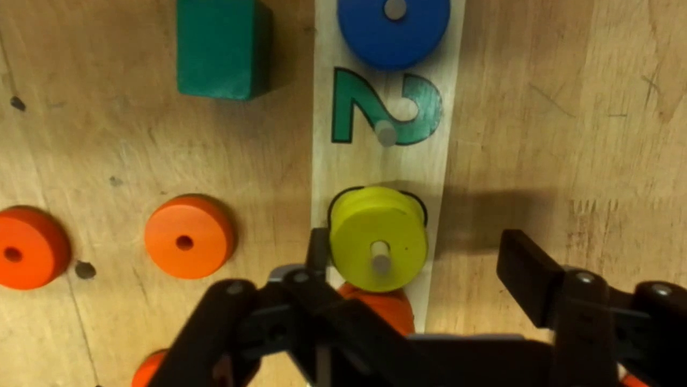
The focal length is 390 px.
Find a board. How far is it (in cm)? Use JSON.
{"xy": [348, 166], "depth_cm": 16.7}
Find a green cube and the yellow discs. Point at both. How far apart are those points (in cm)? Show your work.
Green cube: pixel (214, 48), depth ≈ 12.1 cm
Yellow discs: pixel (353, 241), depth ≈ 14.7 cm
Difference in the image plane ≈ 7.6 cm
Depth difference = 14.7 − 12.1 = 2.6 cm
Total distance = √(difference in the image plane² + depth difference²) = √(7.6² + 2.6²) = 8.0 cm
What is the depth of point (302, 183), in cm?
17.0
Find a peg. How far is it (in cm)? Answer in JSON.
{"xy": [381, 263], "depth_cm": 14.4}
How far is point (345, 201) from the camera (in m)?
0.16
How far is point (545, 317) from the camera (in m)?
0.13
